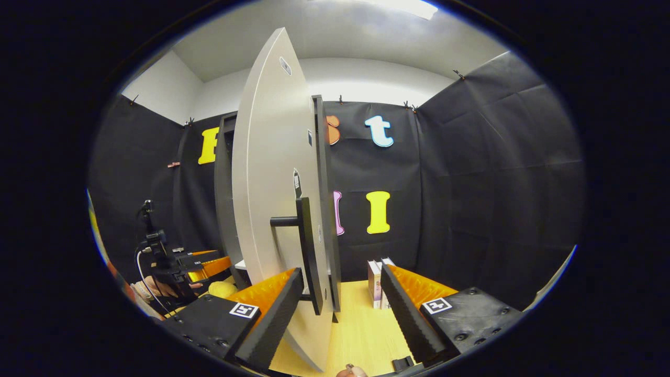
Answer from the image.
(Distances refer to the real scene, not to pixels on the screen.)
- Estimate the distance that separates the spot at (221, 168) and the spot at (424, 240).
- 115.7 cm
- Depth ordering question: the spot at (465, 207) in front of the spot at (218, 229) relative to the camera? Yes or no?
- Yes
- does the camera sit more than 68 cm from the spot at (368, 161)
Yes or no?
- Yes
- The spot at (442, 109) is how far from the camera?
- 72.9 cm
